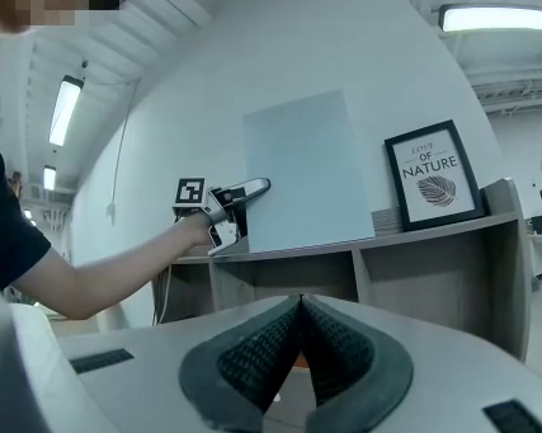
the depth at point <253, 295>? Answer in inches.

19.6 in

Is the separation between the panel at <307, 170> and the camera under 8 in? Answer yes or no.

no

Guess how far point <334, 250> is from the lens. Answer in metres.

0.281 m

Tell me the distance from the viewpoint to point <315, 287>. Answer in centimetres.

41.9 cm

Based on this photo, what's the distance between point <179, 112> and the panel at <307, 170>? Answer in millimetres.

839 mm

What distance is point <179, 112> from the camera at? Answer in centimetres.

85.3 cm

